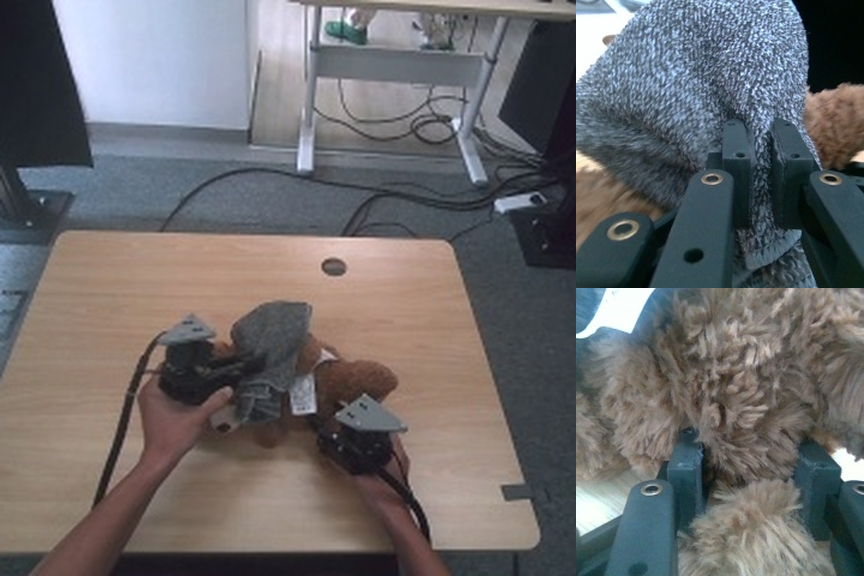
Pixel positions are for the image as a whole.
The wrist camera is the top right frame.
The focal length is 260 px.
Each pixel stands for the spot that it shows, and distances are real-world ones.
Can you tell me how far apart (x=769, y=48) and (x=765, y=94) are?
0.02m

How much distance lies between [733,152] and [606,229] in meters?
0.04

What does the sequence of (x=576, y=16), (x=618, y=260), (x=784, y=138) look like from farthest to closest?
(x=576, y=16), (x=784, y=138), (x=618, y=260)

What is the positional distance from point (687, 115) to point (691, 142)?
12 millimetres

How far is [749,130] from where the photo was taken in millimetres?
104

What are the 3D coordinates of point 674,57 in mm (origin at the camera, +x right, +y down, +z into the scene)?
(-21, -40, 122)

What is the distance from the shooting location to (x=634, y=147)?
5.18 inches

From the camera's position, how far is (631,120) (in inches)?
4.98

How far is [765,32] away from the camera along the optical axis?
0.368 feet

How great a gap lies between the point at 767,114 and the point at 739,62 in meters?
0.03

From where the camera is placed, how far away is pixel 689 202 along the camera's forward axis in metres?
0.07

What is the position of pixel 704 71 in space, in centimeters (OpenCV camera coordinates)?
(-0.7, -3.3, 11.9)

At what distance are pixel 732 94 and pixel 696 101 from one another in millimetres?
17

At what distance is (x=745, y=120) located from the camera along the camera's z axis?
0.11 meters

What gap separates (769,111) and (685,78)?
0.136 ft

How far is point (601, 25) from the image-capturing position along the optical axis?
0.42m

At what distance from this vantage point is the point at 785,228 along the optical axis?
8.9 cm

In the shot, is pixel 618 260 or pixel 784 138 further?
pixel 784 138

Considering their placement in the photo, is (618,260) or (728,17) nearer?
(618,260)

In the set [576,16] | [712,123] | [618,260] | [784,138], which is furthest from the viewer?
[576,16]

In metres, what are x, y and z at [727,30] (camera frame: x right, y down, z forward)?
(0.004, -0.051, 0.116)

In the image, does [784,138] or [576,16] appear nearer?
[784,138]

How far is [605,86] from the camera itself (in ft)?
0.42
